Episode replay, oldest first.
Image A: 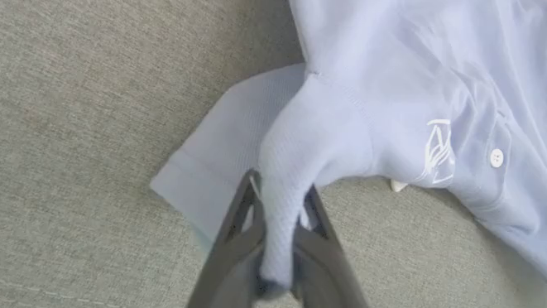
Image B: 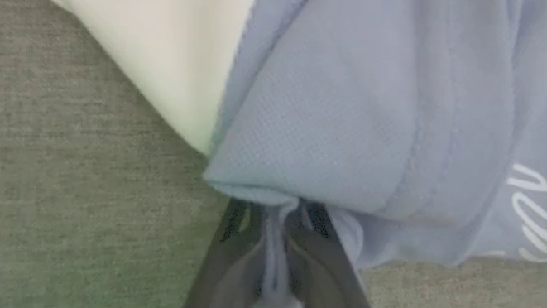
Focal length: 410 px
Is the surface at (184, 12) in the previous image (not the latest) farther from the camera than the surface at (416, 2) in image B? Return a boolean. True
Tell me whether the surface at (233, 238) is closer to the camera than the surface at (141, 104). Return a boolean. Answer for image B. True
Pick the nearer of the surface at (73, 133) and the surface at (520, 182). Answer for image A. The surface at (73, 133)
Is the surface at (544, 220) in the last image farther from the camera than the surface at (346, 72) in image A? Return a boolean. False
